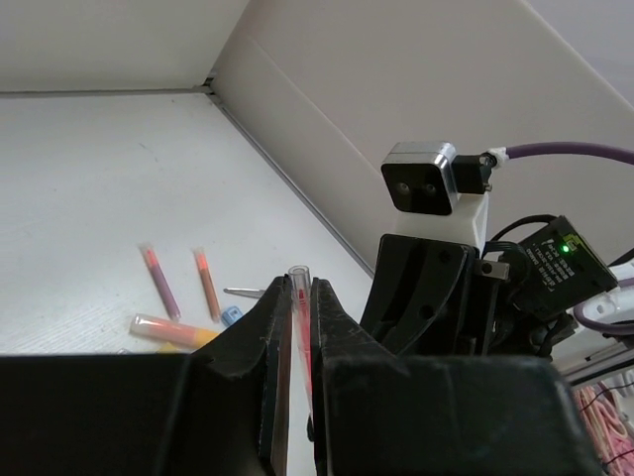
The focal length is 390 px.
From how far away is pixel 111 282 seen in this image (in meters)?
0.471

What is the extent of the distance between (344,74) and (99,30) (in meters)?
0.439

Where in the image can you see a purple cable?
[570, 152]

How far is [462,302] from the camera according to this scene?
0.210 metres

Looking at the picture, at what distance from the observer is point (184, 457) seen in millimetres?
38

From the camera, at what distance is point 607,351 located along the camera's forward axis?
740 millimetres

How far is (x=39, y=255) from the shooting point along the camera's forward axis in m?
0.434

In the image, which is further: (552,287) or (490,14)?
(490,14)

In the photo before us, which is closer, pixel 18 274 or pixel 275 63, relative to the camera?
pixel 18 274

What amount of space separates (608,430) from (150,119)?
4.396 feet

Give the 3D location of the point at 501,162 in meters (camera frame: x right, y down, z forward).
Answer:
(0.106, -0.048, 0.226)

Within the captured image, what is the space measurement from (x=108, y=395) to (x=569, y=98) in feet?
2.619

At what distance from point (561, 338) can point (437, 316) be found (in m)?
0.183

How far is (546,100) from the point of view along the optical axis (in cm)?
66.2

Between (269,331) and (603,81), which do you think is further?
(603,81)

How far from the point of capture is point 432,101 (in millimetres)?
741

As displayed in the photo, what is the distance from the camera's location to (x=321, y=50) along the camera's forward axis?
0.794 meters

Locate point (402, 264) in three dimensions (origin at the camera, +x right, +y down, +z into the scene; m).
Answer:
(0.048, 0.012, 0.224)
